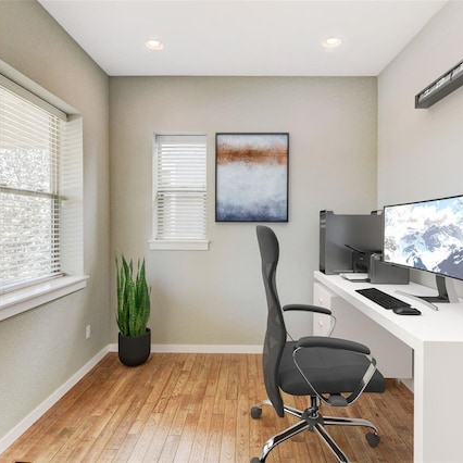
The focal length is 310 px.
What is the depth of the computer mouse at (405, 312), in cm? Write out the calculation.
Opposite edges: (393, 311), (421, 311)
Real size ≈ 13.3 cm
Size in the image = 421 - 393 = 28 px
Depth = focal length × real size / size in the image = 310 × 13.3 / 28 = 147.2 cm
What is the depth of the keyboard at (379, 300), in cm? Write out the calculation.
Opposite edges: (355, 290), (410, 306)
Real size ≈ 32.0 cm
Size in the image = √((410 - 355)² + (306 - 290)²) = 57 px
Depth = focal length × real size / size in the image = 310 × 32.0 / 57 = 174.0 cm
